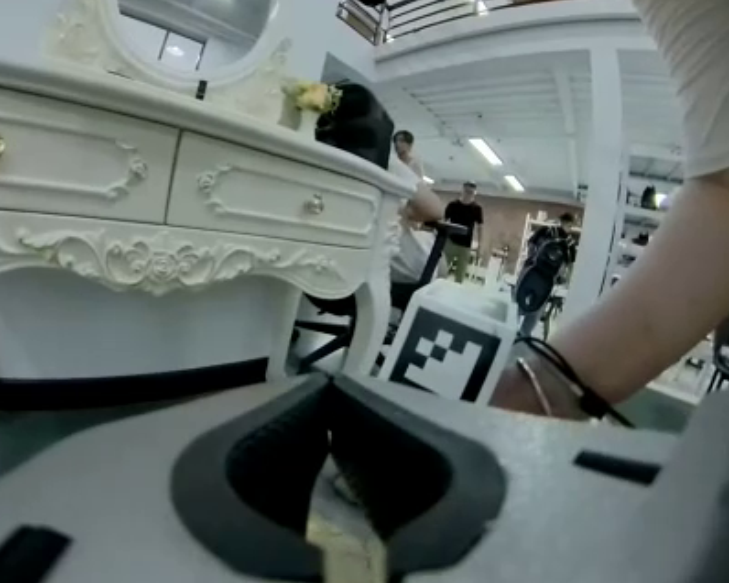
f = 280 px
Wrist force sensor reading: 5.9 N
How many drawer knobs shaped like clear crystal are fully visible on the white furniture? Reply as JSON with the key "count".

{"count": 1}

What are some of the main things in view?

Dressing table, mirror, flowers, gripper, arm, people

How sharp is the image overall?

The image is somewhat soft and blurry, with little fine detail in the background.

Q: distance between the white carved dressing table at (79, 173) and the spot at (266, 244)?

approx 26.0 cm

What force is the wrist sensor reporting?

5.9 N

